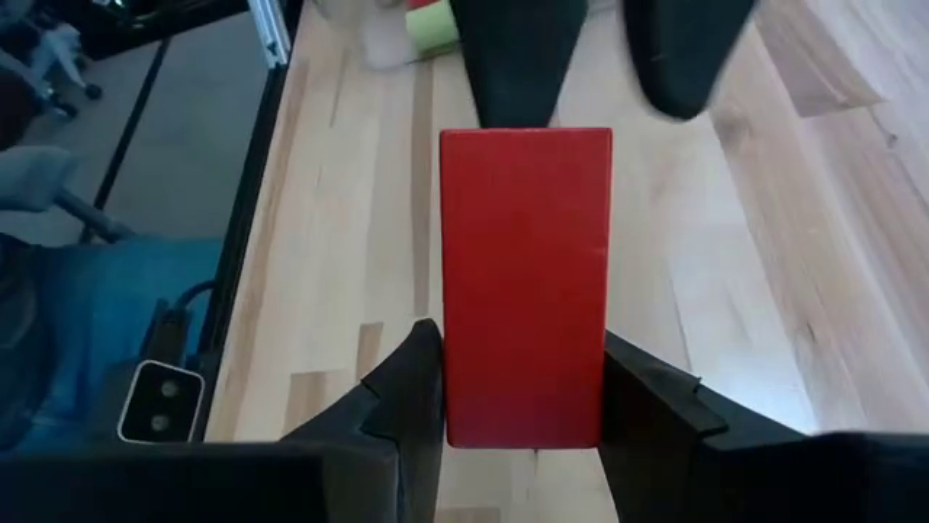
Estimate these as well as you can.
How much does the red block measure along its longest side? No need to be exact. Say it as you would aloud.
Six centimetres
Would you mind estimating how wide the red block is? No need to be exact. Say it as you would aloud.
Three centimetres
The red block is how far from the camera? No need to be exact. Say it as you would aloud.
Eight centimetres
